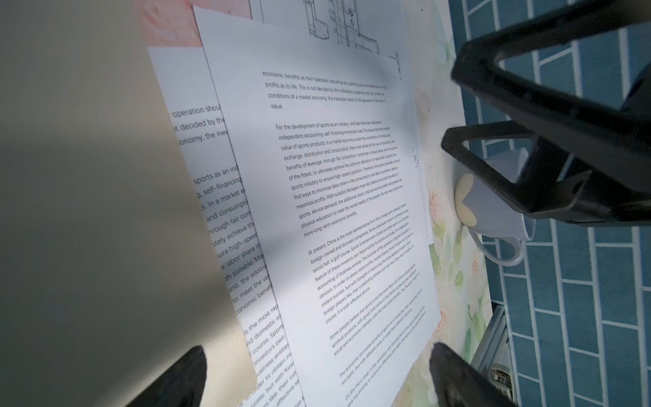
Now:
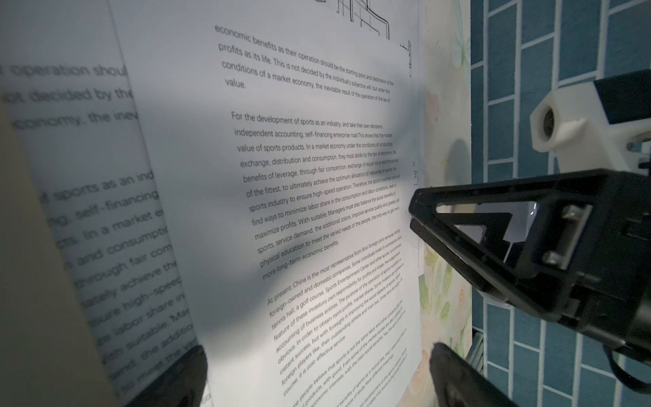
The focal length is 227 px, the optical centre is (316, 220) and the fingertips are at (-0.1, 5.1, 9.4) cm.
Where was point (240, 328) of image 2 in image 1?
[292, 268]
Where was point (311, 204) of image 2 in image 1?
[334, 184]
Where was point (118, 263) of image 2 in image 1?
[225, 221]
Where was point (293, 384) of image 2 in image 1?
[333, 317]
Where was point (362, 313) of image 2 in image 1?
[381, 270]
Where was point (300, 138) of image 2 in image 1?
[321, 136]
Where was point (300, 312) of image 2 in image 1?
[334, 265]
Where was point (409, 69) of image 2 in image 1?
[399, 74]
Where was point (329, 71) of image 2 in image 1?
[336, 86]
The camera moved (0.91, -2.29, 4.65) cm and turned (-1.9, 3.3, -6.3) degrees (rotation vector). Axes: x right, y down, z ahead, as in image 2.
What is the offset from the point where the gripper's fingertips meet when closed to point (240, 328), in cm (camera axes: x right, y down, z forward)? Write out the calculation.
Same point in image 1: (292, 268)
Lens distortion: small
With the camera's turn undone = (292, 268) rotated by (1.9, -3.3, 6.3) degrees = (274, 257)
Disparity in y = 257 - 328 = -71 px
Pixels from centre = 257 - 220 = 37 px
Depth = (focal length * move down - pixels from centre * move ahead) / disparity = (227 * (-2.29) - 37 * 4.65) / (-71) = (-519.83 - 172.05) / (-71) = -691.88 / (-71) = 9.7 cm
Right of the camera: about -3.3 cm
Down from the camera: about 4.3 cm
Offset = (right, down, depth) - fingertips = (-3.3, 4.3, 9.7) - (-0.1, 5.1, 9.4) = (-3.2, -0.8, 0.3) cm
Between the fingers? maybe
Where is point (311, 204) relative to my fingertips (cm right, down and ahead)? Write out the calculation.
Same point in image 1: (334, 184)
Lens distortion: small
With the camera's turn undone = (334, 184) rotated by (1.9, -3.3, 6.3) degrees = (325, 178)
Disparity in y = 178 - 204 = -26 px
Pixels from centre = 178 - 220 = -42 px
Depth = (focal length * move down - pixels from centre * move ahead) / disparity = (227 * (-2.29) - (-42) * 4.65) / (-26) = (-519.83 - (-195.3)) / (-26) = -324.53 / (-26) = 12.5 cm
Right of the camera = (x - centre x) * depth / focal length = (311 - 316) * 12.5 / 227 = -0.3 cm
Down from the camera = (y - centre y) * depth / focal length = (204 - 220) * 12.5 / 227 = -0.9 cm
Offset = (right, down, depth) - fingertips = (-0.3, -0.9, 12.5) - (-0.1, 5.1, 9.4) = (-0.2, -6.0, 3.1) cm
Between the fingers? no
